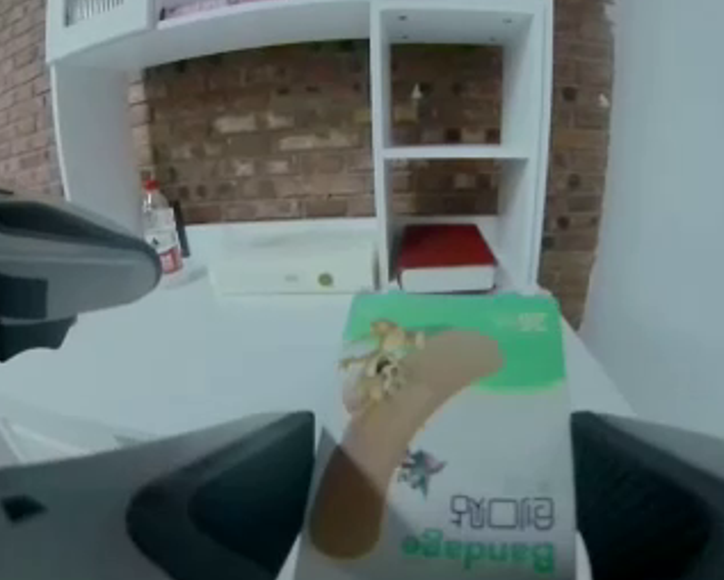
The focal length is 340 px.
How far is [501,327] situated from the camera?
9.5cm

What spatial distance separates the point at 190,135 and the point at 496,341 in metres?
1.038

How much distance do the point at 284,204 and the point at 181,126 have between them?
36.9cm

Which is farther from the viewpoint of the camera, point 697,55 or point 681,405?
point 681,405

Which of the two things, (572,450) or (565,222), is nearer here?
(572,450)

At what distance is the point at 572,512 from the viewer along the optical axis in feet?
0.217

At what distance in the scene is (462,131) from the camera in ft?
2.568

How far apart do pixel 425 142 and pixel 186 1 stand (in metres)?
0.638

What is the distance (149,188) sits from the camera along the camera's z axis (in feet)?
2.172

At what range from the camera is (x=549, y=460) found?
74 millimetres

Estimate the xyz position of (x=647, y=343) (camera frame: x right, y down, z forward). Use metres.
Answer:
(0.651, 0.146, 0.635)

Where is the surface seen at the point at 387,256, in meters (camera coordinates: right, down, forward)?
(0.045, -0.060, 0.628)

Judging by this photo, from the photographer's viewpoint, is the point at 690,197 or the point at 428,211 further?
the point at 428,211

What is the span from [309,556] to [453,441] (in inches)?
1.88

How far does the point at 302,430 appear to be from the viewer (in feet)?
0.294

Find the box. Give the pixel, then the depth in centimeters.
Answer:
[437, 544], 7.3 centimeters

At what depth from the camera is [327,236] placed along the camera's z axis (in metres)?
0.782

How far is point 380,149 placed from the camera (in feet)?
1.790
